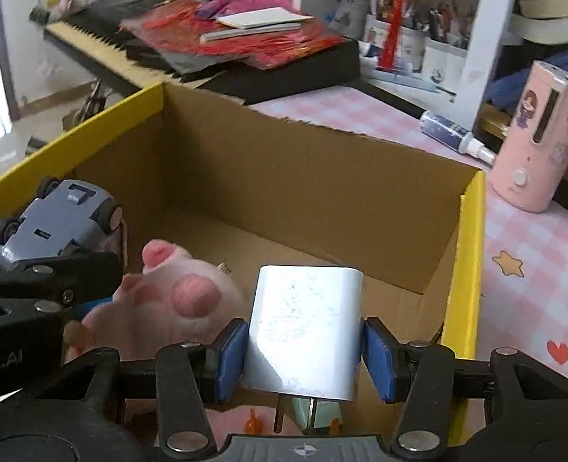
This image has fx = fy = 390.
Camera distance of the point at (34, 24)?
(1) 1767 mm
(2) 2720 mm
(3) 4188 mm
1
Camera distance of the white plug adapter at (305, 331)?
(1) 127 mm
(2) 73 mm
1
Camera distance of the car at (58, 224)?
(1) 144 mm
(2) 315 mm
1
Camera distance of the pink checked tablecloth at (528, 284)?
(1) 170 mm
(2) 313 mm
2
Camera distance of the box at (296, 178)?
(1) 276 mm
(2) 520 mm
1
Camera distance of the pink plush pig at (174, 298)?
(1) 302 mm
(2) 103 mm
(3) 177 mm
3
